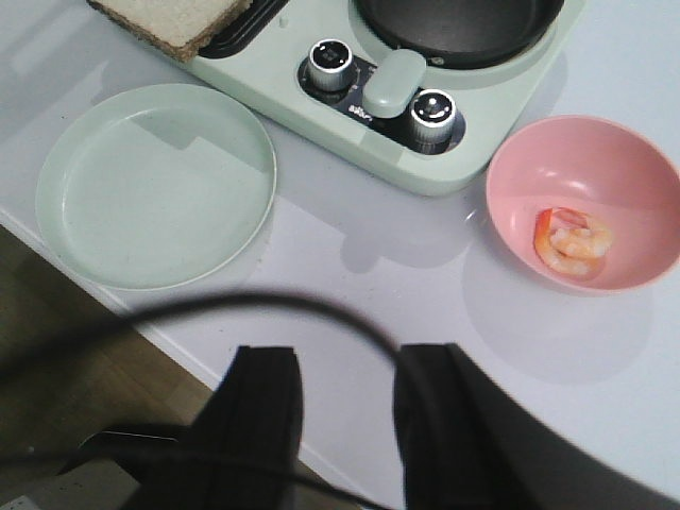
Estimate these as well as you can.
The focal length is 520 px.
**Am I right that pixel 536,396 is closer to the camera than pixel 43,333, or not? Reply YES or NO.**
YES

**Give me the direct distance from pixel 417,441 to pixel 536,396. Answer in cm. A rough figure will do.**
about 30 centimetres

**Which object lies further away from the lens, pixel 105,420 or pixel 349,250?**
pixel 105,420

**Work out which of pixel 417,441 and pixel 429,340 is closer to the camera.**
pixel 417,441

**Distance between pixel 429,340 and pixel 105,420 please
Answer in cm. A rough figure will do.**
about 100 centimetres

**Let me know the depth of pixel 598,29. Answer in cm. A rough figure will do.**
about 49 centimetres

